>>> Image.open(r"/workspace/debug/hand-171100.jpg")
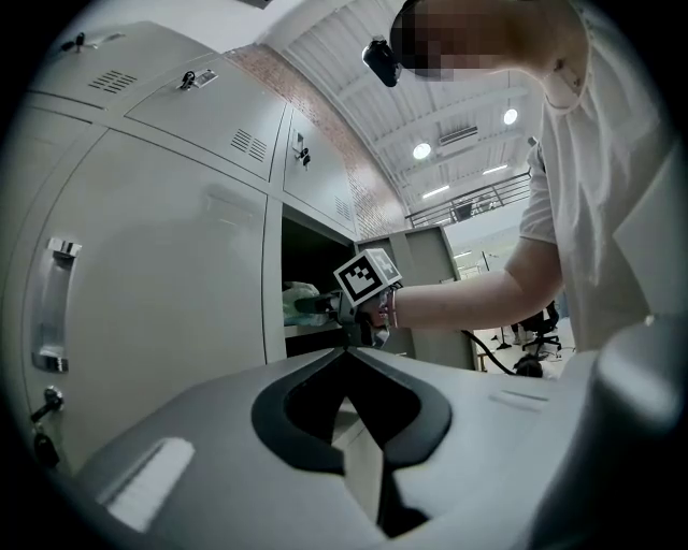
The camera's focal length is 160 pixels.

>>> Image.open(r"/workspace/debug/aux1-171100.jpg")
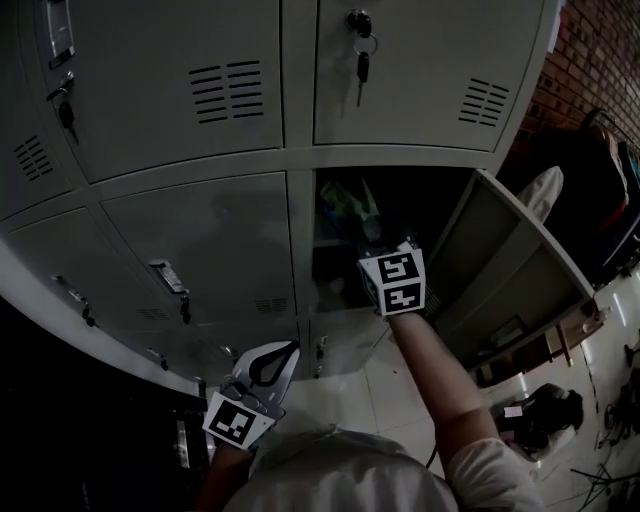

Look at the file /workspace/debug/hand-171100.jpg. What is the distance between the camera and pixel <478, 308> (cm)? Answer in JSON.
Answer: {"result_cm": 19.8}
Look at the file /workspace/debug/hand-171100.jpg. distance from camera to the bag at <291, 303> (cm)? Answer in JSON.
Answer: {"result_cm": 32.5}
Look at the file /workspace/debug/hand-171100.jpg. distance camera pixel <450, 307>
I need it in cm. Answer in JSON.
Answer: {"result_cm": 21.7}
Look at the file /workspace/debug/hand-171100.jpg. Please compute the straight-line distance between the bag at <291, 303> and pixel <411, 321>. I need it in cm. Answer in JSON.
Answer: {"result_cm": 23.2}
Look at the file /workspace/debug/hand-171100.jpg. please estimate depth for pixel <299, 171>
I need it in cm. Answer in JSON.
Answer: {"result_cm": 33.0}
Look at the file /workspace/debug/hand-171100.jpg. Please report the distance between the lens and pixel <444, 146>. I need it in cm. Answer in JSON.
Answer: {"result_cm": 348.0}
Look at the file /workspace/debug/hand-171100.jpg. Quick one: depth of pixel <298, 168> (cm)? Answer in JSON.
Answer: {"result_cm": 32.9}
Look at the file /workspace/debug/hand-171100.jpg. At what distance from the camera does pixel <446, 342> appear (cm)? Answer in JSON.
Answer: {"result_cm": 34.3}
